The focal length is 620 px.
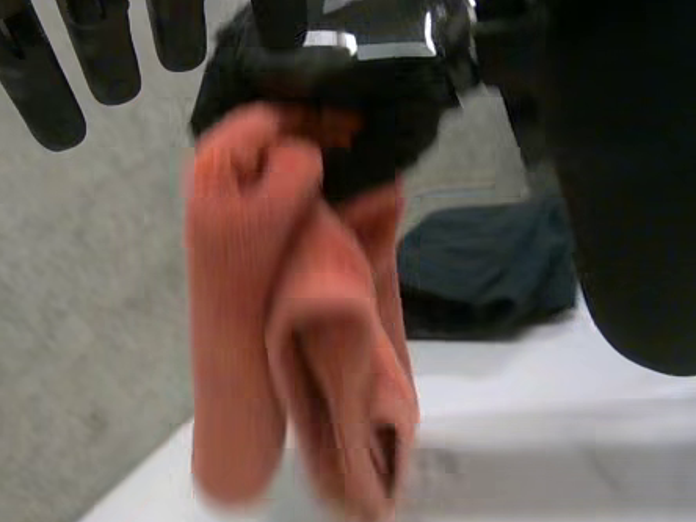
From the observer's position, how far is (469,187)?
1.42 meters

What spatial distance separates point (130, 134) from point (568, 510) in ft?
2.10

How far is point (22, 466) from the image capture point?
0.58 meters

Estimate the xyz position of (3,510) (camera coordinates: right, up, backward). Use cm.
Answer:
(-33.3, -24.2, -56.1)

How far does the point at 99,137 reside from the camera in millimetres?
721

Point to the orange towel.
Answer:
[295, 320]

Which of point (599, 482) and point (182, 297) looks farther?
point (182, 297)

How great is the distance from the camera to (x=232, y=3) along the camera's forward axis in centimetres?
93.7

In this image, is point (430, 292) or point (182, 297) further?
point (182, 297)

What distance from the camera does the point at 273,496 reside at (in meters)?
0.49

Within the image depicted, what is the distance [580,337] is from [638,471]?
17.1 centimetres

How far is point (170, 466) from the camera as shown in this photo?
0.64 meters

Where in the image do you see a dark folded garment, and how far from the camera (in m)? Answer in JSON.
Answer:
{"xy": [483, 267], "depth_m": 0.599}

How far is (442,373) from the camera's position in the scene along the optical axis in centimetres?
56.7

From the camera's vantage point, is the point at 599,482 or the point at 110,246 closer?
the point at 599,482

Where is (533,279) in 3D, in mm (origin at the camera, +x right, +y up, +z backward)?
(163, -17, -560)

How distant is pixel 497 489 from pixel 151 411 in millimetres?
451

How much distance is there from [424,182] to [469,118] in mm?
295

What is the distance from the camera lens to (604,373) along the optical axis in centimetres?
46.3
